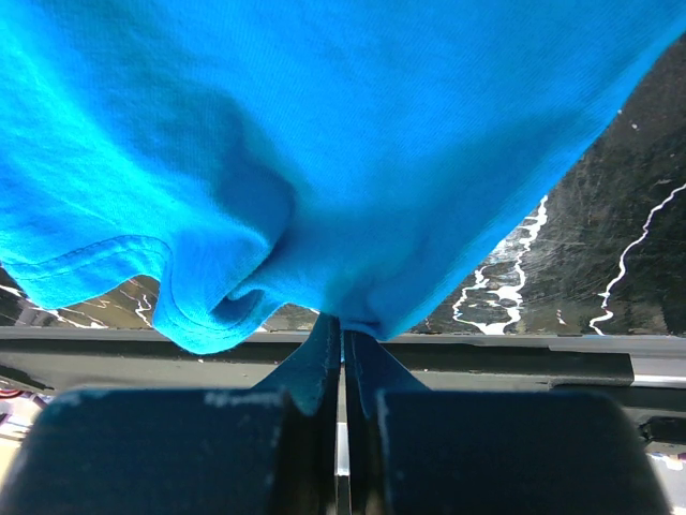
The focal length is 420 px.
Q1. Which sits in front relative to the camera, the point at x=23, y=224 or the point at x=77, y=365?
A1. The point at x=23, y=224.

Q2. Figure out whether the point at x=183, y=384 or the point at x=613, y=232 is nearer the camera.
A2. The point at x=613, y=232.

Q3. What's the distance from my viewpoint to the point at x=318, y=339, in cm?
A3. 11.2 centimeters.

